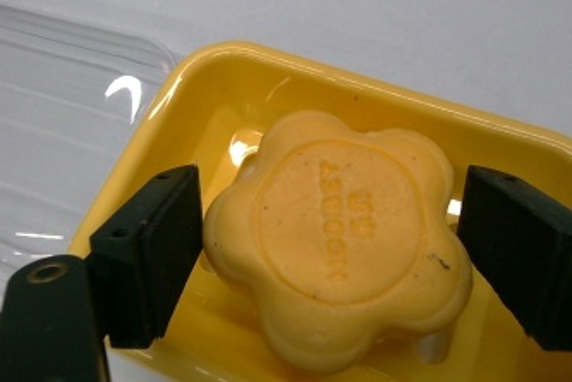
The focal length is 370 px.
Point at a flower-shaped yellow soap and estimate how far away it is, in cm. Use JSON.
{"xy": [330, 238], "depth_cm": 8.1}
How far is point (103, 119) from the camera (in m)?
0.15
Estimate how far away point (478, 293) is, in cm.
11.2
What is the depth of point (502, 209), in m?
0.08
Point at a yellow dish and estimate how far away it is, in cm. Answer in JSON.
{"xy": [236, 85], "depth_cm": 12.3}
